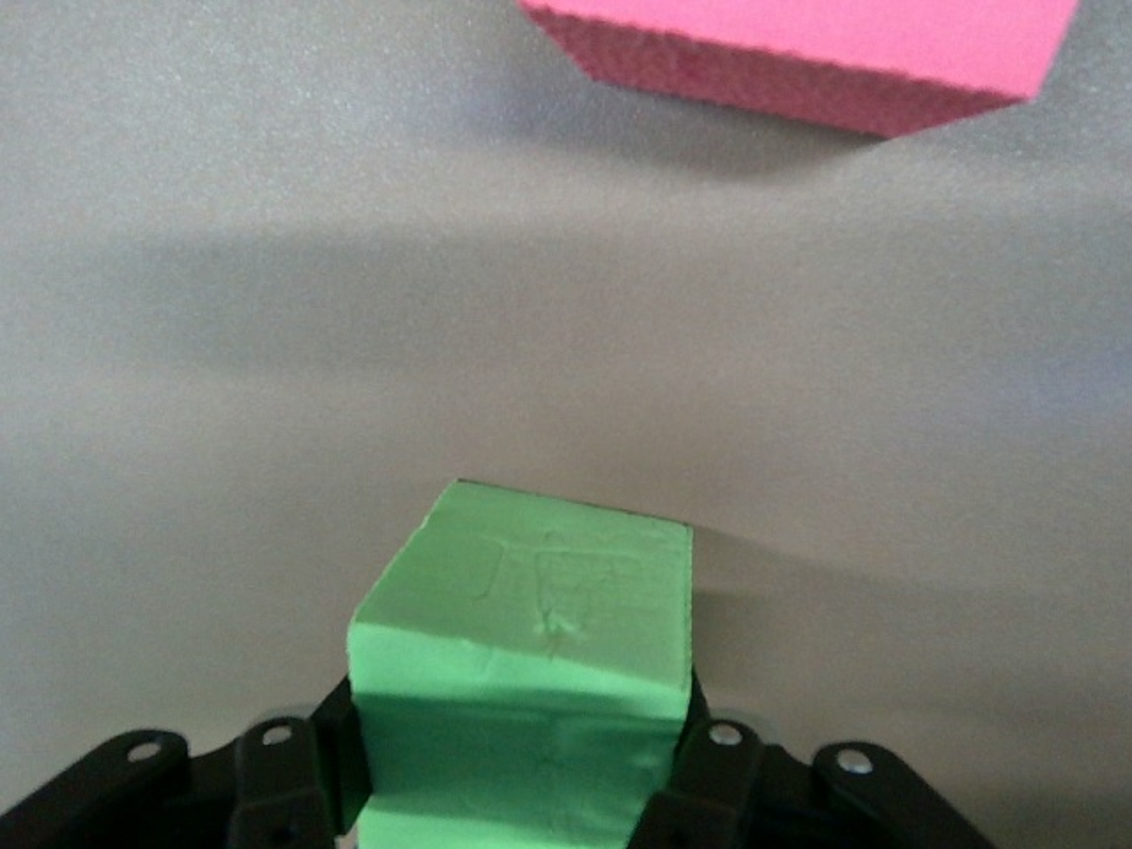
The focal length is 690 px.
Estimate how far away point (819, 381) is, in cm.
14.5
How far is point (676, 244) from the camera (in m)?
0.141
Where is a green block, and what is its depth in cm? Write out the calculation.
Position in the image: (520, 641)
Edges: (351, 665), (690, 665)
Size in the image = 690 − 351 = 339 px
Physical size ≈ 5.9 cm
Depth = focal length × physical size / size in the image = 690 × 5.9 / 339 = 12.0 cm
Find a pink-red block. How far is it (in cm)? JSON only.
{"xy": [867, 66], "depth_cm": 7.5}
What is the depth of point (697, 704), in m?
0.125
